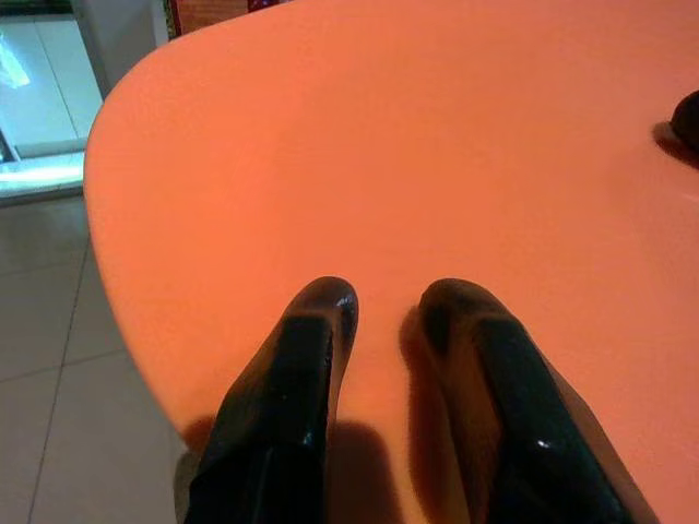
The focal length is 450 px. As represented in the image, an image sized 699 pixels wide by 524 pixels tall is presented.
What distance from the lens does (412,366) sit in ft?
0.344

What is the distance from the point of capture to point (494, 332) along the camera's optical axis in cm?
7.3

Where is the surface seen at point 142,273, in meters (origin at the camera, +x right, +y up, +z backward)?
(-0.058, -0.003, -0.120)

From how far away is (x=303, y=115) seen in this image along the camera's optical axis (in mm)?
175

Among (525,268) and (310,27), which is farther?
(310,27)

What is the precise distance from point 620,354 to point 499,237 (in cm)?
4.5

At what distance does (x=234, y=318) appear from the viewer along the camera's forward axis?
113 mm

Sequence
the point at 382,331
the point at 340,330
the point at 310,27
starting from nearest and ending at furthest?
the point at 340,330
the point at 382,331
the point at 310,27

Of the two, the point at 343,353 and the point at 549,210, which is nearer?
the point at 343,353

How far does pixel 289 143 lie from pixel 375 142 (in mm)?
32

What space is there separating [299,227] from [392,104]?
0.253 feet

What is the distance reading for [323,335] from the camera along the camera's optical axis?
0.238 ft

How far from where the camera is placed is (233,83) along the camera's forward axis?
0.607ft

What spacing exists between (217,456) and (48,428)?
1071 mm

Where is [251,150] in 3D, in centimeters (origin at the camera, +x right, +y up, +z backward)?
(-3.7, 4.1, -16.0)

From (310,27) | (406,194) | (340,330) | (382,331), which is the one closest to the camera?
(340,330)

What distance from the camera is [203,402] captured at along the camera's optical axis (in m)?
0.098

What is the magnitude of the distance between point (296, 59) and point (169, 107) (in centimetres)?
6.2

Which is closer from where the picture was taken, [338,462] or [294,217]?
[338,462]

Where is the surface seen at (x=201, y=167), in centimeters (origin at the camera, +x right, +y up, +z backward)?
(-5.3, 3.3, -15.2)

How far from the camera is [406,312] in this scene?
11.5 centimetres

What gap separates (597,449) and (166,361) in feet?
0.292

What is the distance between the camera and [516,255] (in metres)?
0.128
